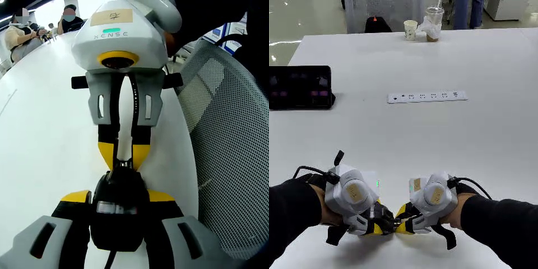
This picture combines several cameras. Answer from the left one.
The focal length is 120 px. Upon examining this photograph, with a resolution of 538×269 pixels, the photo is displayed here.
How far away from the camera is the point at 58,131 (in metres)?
0.192

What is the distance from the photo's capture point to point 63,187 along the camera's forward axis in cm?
14.3

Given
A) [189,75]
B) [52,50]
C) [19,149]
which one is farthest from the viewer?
[52,50]

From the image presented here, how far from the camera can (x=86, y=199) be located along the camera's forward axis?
3.18 inches

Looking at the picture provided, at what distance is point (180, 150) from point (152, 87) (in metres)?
0.123

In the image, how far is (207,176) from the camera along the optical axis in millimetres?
180

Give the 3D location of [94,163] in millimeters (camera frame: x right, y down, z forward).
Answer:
(-60, 45, 168)

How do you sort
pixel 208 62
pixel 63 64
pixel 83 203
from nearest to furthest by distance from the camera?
pixel 83 203 < pixel 208 62 < pixel 63 64

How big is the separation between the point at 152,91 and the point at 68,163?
0.527ft

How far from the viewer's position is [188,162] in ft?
0.597

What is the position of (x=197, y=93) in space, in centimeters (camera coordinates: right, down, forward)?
(14.8, -9.4, 23.5)

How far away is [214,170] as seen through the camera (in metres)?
0.170

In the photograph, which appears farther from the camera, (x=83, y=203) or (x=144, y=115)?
(x=144, y=115)

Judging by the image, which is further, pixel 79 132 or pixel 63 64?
pixel 63 64

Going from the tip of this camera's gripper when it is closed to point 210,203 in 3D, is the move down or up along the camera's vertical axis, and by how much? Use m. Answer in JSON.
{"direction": "down", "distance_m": 0.057}

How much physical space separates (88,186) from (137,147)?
9.2 centimetres

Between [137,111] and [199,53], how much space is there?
0.754ft

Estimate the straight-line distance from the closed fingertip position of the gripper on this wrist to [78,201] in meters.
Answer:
0.052

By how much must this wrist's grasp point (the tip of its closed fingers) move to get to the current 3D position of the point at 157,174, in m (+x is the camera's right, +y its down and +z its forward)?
(0.046, -0.001, 0.056)

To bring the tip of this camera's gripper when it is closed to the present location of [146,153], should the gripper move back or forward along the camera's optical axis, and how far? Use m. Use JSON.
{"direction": "forward", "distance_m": 0.033}

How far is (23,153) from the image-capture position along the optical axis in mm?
159

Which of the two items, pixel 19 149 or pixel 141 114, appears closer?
pixel 141 114

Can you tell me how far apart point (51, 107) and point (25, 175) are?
16.4 centimetres

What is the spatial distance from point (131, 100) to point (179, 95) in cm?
13.6

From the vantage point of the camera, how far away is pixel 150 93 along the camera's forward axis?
0.396 feet

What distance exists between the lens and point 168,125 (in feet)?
0.710

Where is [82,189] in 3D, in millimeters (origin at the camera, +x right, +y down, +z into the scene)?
(-74, 80, 146)
